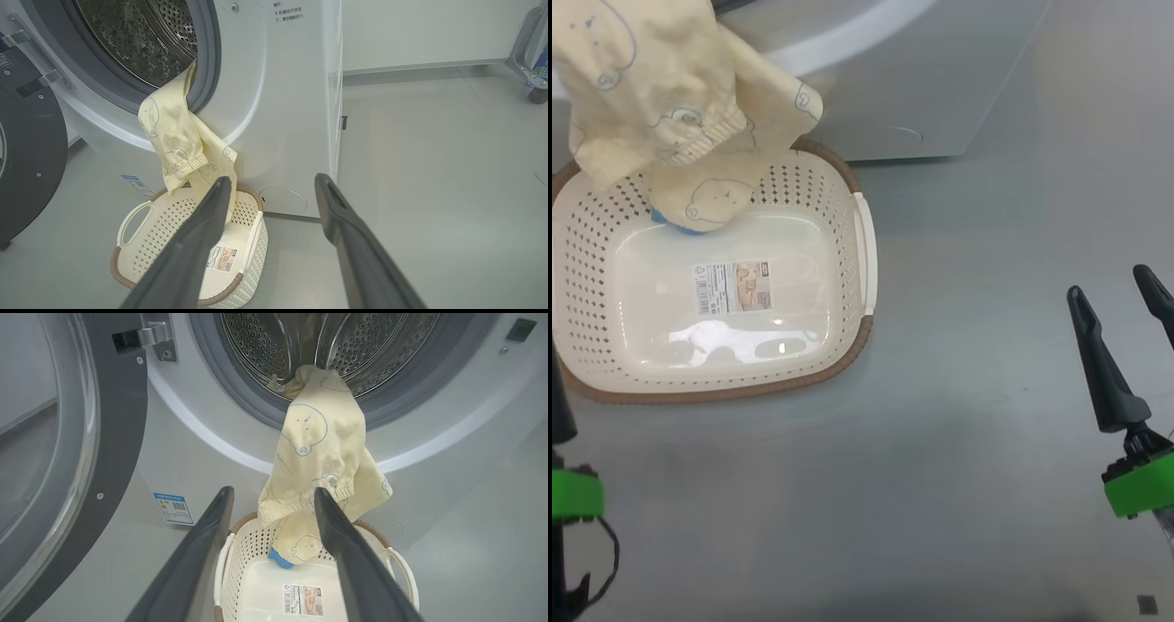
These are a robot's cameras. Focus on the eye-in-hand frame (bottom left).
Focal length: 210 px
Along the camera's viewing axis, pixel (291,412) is 29.5 cm out.
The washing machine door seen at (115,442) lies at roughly 21.9 cm from the camera.
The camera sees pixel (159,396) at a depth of 27.8 cm.
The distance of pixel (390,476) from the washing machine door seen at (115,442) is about 38.1 cm.
